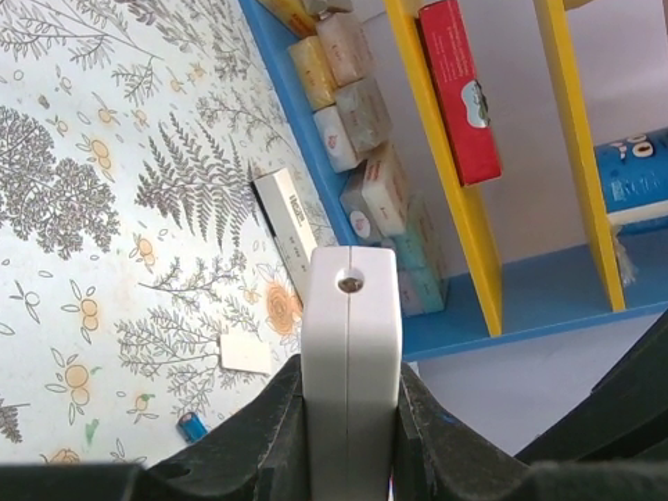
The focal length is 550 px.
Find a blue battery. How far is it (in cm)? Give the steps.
Position in the image: (653, 176)
Edge pixels: (643, 135), (666, 228)
Span in the image = √((666 - 643)² + (228 - 135)²) = 96 px
Real span ≈ 10.2 cm
Depth = focal length × real span / span in the image = 550 × 10.2 / 96 = 58.4 cm
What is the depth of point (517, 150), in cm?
77.5
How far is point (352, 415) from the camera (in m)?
0.109
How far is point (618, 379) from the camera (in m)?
0.169
